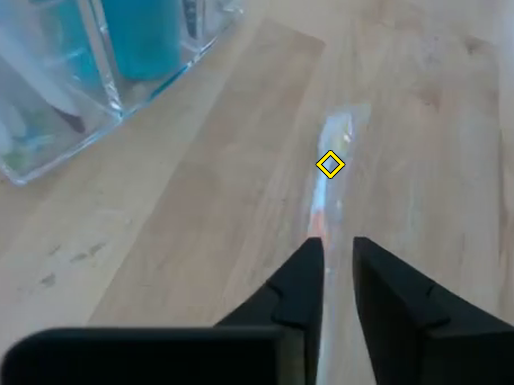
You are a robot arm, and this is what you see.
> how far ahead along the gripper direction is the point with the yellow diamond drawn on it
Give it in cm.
about 11 centimeters
